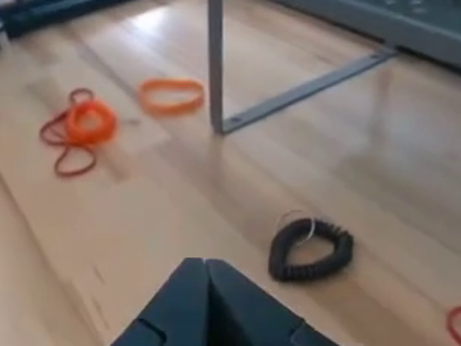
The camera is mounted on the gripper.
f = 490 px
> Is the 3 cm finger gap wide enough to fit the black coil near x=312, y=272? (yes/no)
no
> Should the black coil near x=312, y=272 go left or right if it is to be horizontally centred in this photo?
left
